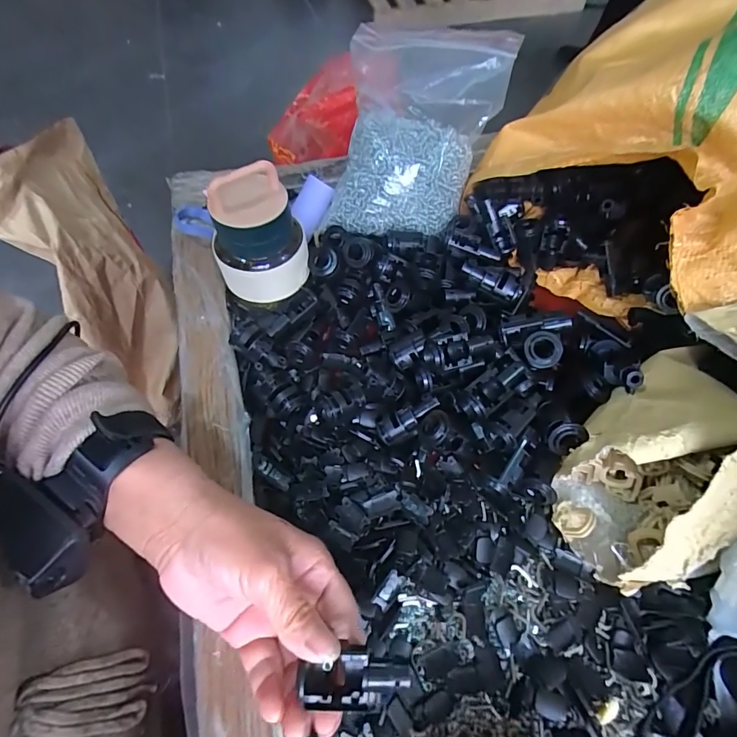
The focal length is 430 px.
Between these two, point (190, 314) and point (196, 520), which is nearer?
point (196, 520)

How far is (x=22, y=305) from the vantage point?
0.281 m

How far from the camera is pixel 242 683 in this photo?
0.874 ft

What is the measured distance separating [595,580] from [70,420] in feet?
1.114

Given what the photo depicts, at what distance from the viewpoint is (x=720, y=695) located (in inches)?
10.24

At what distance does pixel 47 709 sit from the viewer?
262 mm

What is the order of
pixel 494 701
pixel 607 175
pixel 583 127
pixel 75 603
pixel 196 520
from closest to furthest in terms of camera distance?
pixel 196 520
pixel 494 701
pixel 75 603
pixel 583 127
pixel 607 175

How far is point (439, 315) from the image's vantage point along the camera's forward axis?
0.346 metres

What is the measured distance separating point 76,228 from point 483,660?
32.22 inches

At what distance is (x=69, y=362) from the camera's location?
26.7 centimetres

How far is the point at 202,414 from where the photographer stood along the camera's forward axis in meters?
0.342

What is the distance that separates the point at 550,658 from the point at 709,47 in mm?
435

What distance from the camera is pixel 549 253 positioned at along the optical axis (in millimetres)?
406

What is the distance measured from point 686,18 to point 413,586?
500 mm

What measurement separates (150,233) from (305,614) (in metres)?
1.688

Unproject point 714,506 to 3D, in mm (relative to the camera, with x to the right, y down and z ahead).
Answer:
(198, 78, 243)

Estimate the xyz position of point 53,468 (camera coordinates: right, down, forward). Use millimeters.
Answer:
(-175, 54, 249)

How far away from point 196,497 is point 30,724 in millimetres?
156

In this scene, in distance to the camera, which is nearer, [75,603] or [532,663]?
[532,663]

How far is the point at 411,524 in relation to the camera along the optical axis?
29.6cm

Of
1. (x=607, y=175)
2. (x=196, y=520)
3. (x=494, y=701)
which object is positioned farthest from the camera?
(x=607, y=175)

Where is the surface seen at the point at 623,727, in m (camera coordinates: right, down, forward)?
(0.147, 0.205, 0.256)

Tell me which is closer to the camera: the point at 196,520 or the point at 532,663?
the point at 196,520
